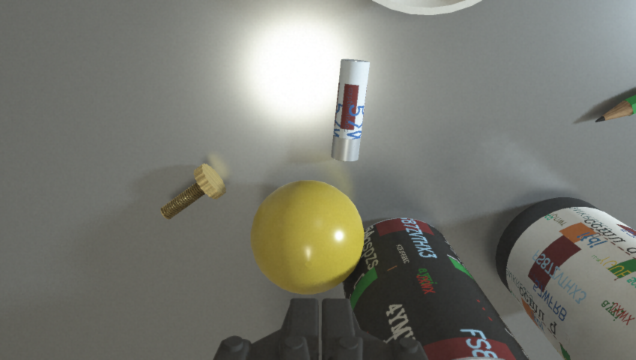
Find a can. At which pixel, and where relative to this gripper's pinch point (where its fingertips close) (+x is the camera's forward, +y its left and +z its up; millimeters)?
(424, 295), offset (42, -42, -4)

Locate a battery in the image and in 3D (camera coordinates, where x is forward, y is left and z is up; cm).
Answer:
(349,109), at (22.2, -1.6, 3.5)

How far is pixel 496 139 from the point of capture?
24.5 centimetres

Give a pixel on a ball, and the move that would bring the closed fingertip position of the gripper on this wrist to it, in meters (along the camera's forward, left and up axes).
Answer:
[307, 237], offset (0.061, 0.005, 0.017)

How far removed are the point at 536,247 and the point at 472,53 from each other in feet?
0.343

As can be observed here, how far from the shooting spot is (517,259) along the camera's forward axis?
24.3cm

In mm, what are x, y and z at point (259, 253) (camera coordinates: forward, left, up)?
(211, 27, -34)

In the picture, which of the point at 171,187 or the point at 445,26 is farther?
the point at 171,187

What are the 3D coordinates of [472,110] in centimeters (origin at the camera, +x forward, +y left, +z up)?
(23.9, -8.2, 3.7)

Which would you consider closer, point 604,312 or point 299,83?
point 604,312

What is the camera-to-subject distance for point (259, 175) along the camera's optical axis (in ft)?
0.807

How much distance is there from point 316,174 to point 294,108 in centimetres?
3.8

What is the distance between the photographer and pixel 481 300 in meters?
0.185

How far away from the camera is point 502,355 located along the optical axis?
0.487 ft

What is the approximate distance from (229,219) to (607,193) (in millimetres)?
216

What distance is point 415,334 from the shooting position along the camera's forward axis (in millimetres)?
162

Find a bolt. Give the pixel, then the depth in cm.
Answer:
(202, 187), 22.6 cm

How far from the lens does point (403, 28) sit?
224 millimetres

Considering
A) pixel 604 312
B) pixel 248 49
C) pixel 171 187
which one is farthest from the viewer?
pixel 171 187

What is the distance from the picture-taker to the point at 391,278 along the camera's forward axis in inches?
7.85

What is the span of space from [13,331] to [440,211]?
0.863 ft
